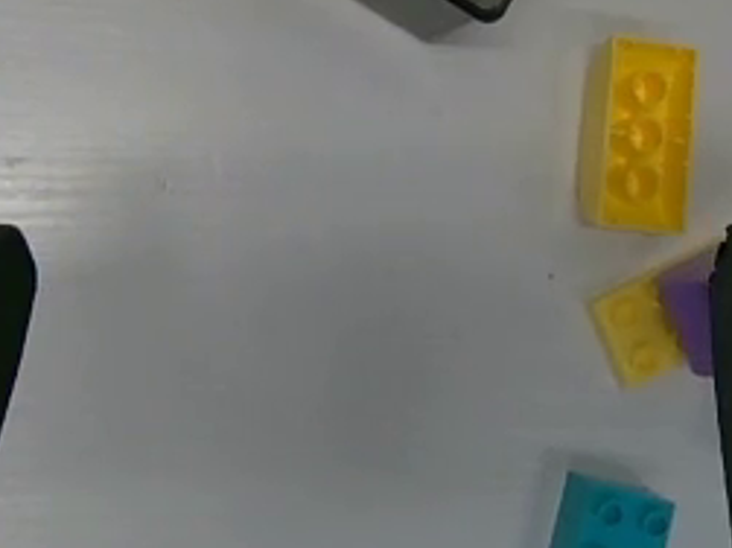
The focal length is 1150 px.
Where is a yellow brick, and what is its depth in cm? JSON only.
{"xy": [643, 83], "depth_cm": 38.3}
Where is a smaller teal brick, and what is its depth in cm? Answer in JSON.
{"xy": [608, 540], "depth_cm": 36.6}
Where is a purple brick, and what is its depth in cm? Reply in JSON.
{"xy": [686, 281], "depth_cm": 38.0}
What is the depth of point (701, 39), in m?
0.410
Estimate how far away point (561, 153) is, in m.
0.394
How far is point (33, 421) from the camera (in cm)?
34.8
